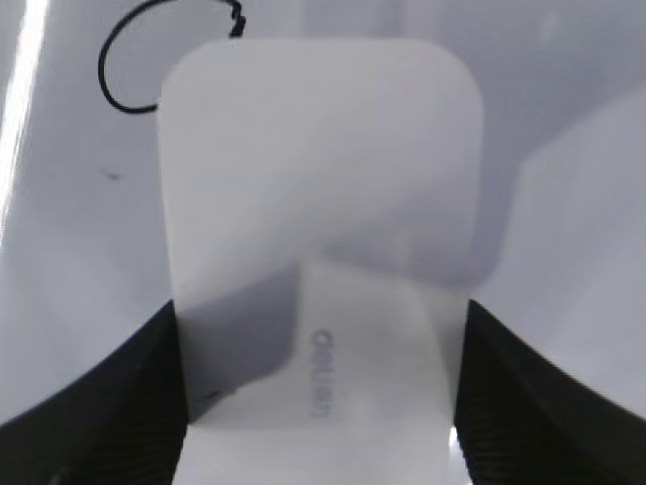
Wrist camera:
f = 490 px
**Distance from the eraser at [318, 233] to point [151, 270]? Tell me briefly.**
My estimate is 11.1 centimeters.

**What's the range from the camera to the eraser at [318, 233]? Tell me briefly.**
I'd say 9.7 centimeters.

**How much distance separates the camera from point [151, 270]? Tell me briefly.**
Depth: 18.6 centimeters.

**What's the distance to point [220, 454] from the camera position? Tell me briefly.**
11.3 centimeters.

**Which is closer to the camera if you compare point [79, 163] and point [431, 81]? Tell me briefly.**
Point [431, 81], it seems.

